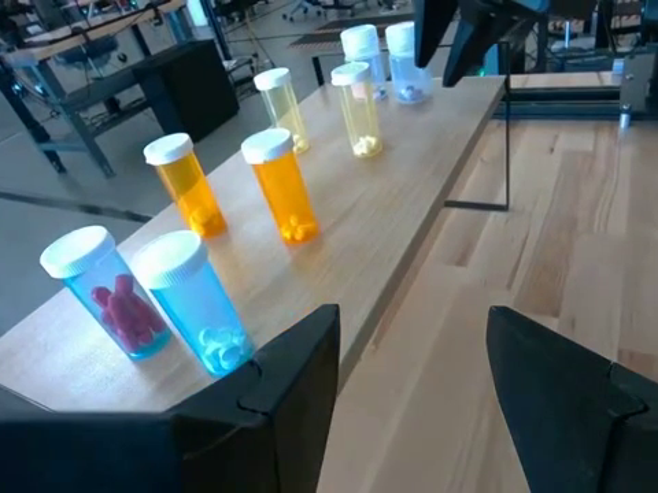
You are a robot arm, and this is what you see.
Increasing the gripper's distance from the yellow bottle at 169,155 requires a lateral move to the right.
In image terms, to be aligned with the gripper, the white cap at 78,251 must travel to the right.
Vertical direction in the photo, the yellow bottle to the white cap at 78,251: down.
